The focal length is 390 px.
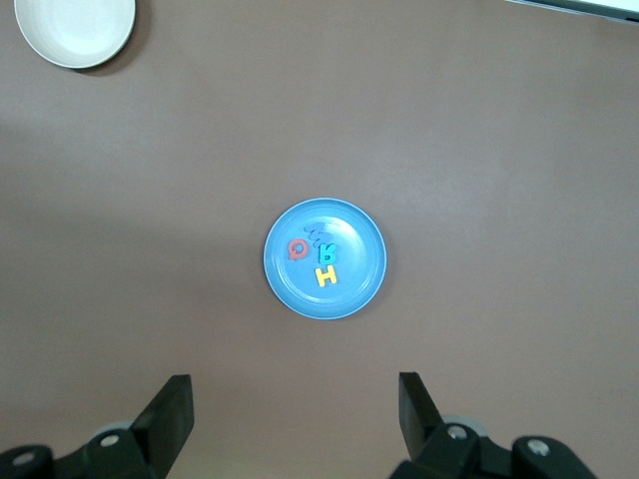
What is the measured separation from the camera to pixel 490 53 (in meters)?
0.607

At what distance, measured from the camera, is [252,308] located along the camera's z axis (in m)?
0.660

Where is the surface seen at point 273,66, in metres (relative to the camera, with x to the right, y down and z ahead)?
(-0.080, -0.286, 0.630)

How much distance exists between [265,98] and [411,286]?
39.5cm

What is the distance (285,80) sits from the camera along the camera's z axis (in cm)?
63.0

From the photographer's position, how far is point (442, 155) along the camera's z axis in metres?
0.623

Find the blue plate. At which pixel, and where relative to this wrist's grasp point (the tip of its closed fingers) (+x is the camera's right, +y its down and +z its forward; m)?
(299, 283), offset (-0.027, 0.012, 0.480)

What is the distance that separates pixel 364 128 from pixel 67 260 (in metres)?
0.564

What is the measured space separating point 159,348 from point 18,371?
0.884 ft

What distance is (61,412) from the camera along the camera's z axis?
0.694 m

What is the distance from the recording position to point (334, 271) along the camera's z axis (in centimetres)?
64.0

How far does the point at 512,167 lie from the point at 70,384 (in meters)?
0.852

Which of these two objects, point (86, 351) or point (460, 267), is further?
point (86, 351)

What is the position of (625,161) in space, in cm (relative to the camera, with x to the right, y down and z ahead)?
(48.1, -12.7, 60.6)

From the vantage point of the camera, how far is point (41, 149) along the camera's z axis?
663mm

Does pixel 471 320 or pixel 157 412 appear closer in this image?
pixel 157 412

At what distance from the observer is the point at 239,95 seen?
0.636 m

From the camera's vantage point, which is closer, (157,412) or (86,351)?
(157,412)
